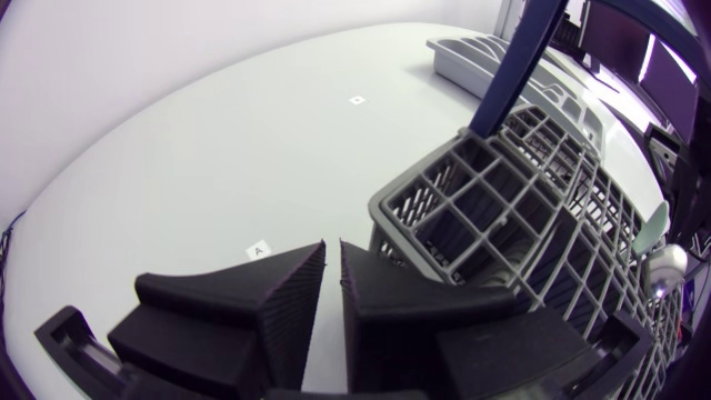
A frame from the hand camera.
Find the depth of pixel x=274, y=226. Answer: 20.7 cm
Which is nearer to us in this shot, pixel x=404, y=103 or pixel x=320, y=326? Answer: pixel x=320, y=326
closer one? pixel x=169, y=181 / pixel x=180, y=38 Answer: pixel x=169, y=181
For this image, determine the depth of pixel x=424, y=151. Answer: 26.8 cm
